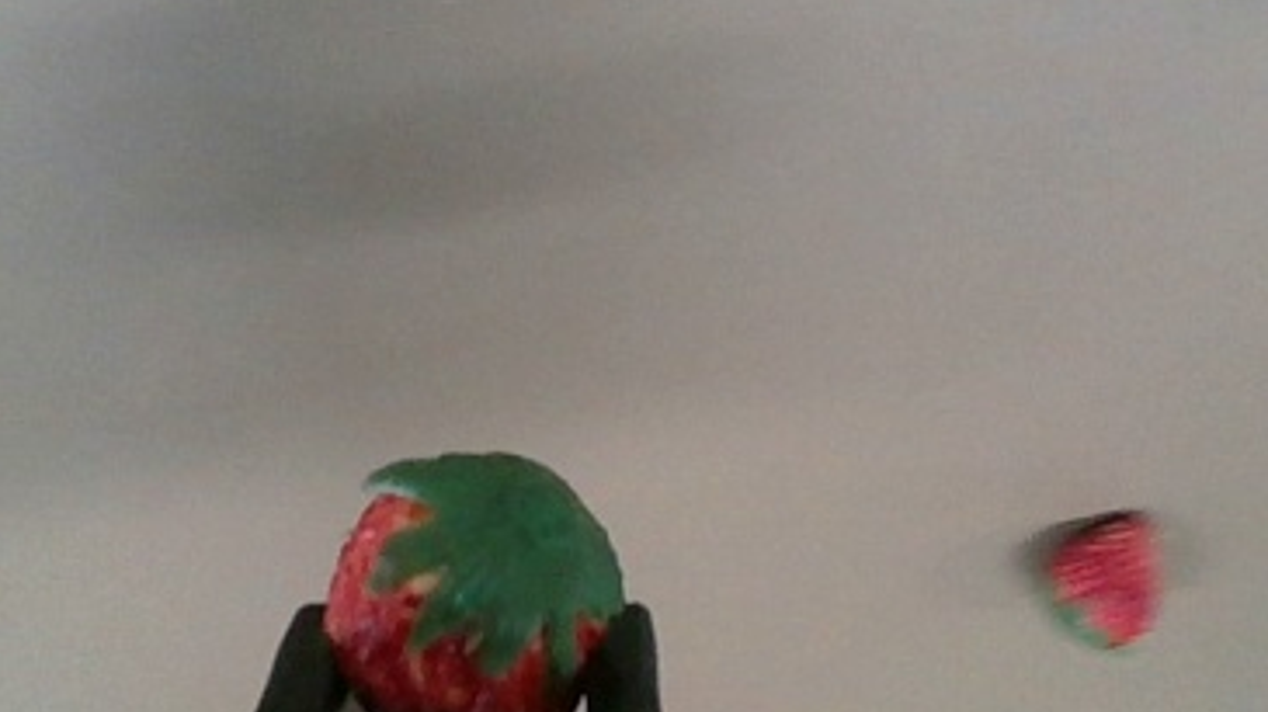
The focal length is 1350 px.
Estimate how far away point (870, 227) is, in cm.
34.8
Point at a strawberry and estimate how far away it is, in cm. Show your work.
Position in the image: (477, 578)
Edge pixels: (342, 558), (588, 656)
Size in pixels = √((588 - 342)² + (656 - 558)²) = 265 px
Actual size ≈ 2.8 cm
Distance from the camera = focal length × actual size / size in pixels = 1350 × 2.8 / 265 = 14.3 cm
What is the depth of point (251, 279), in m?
0.39
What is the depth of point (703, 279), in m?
0.36
